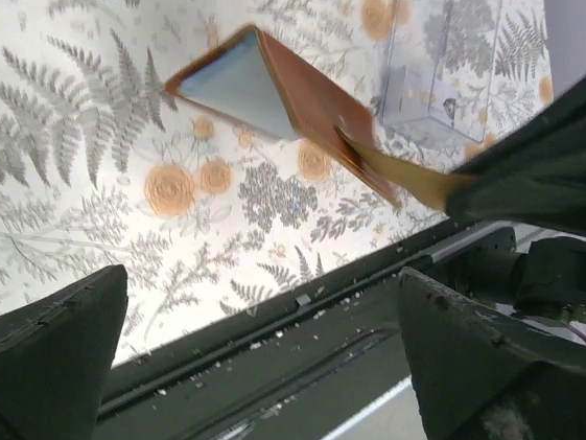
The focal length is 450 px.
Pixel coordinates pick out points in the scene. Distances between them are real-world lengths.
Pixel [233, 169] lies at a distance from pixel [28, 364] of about 11.7 inches.
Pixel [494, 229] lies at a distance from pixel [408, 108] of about 9.4 inches.
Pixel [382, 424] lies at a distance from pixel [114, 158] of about 15.3 inches.
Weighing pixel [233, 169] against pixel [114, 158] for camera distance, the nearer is pixel [114, 158].
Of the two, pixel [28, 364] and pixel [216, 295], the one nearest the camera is pixel [28, 364].
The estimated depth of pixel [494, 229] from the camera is 23.7 inches.
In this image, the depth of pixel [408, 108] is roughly 18.1 inches.
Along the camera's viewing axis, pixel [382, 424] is 19.2 inches out.
